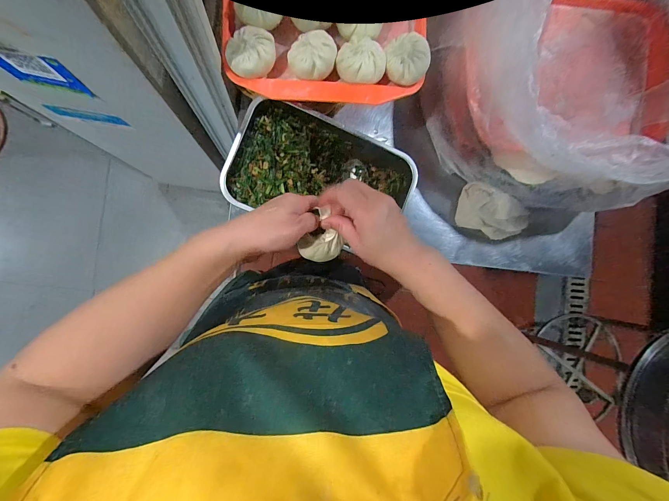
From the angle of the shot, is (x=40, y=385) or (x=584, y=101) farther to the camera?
(x=584, y=101)

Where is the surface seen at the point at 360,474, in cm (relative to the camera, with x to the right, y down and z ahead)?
(1.4, 11.8, 15.7)

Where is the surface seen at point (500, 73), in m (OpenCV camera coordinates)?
(0.265, -0.283, 0.480)

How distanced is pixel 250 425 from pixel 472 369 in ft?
0.786

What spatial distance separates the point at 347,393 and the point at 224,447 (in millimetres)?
80

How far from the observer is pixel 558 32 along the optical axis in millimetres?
549

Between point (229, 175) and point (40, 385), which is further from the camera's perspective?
point (229, 175)

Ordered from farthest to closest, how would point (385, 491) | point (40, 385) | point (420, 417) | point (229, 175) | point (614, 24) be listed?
point (614, 24)
point (229, 175)
point (40, 385)
point (420, 417)
point (385, 491)

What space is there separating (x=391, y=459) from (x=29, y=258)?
6.003 feet

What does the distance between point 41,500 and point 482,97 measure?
0.644 m

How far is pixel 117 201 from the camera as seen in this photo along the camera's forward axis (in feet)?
4.203

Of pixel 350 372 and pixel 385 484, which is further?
pixel 350 372

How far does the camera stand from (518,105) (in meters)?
0.473

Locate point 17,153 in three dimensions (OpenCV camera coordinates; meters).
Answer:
(-1.305, -0.400, 1.235)

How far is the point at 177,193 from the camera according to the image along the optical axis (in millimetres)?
1316

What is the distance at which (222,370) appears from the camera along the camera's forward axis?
0.635ft

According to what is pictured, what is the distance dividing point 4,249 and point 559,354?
252.2cm

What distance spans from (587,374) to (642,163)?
121.3 cm

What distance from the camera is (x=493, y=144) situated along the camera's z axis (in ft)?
1.725

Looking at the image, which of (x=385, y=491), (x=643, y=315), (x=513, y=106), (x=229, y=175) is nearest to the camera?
(x=385, y=491)

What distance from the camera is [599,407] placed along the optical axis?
51.70 inches

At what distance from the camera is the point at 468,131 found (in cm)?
52.1

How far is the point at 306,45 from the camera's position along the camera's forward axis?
0.403m
